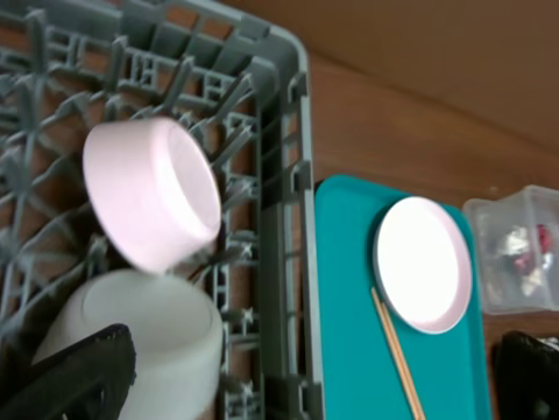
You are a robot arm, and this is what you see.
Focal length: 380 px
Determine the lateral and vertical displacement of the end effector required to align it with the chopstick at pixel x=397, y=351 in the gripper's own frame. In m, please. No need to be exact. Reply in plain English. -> Just 0.10 metres to the right and 0.29 metres down.
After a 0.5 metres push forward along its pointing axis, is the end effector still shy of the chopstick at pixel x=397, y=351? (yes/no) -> No
